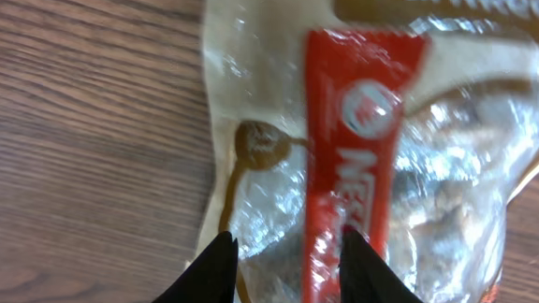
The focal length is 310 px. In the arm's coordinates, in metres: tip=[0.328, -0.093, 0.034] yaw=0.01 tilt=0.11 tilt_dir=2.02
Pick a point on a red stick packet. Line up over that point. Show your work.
Red stick packet: pixel (362, 64)
Spot straight below the gripper: (284, 207)
Offset right in the image ≈ 0.022 m
Offset up in the image ≈ 0.056 m
Image right, in the arm's axes = (cos(yaw), sin(yaw)) = (cos(0.01), sin(0.01)) = (1.000, 0.010)
Image up, in the arm's axes = (-sin(yaw), cos(yaw)) = (-0.010, 1.000)
Move = offset right × image right + offset up × image up = 0.022 × (1.000, 0.010) + 0.056 × (-0.010, 1.000) = (0.021, 0.056) m
Goal = tip + move = (0.328, -0.093) + (0.021, 0.056) = (0.349, -0.037) m
Distance to move = √(0.021² + 0.056²) = 0.060 m
Lined up before moving (within 0.02 m)? 0.060 ≥ 0.02, so no
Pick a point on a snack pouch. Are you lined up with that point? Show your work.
Snack pouch: pixel (489, 106)
Spot straight below the gripper: (284, 207)
Offset right in the image ≈ 0.063 m
Offset up in the image ≈ 0.043 m
Image right, in the arm's axes = (cos(yaw), sin(yaw)) = (cos(0.01), sin(0.01)) = (1.000, 0.010)
Image up, in the arm's axes = (-sin(yaw), cos(yaw)) = (-0.010, 1.000)
Move = offset right × image right + offset up × image up = 0.063 × (1.000, 0.010) + 0.043 × (-0.010, 1.000) = (0.063, 0.044) m
Goal = tip + move = (0.328, -0.093) + (0.063, 0.044) = (0.391, -0.049) m
Distance to move = √(0.063² + 0.044²) = 0.077 m
Lined up (within 0.02 m)? 0.077 ≥ 0.02, so no
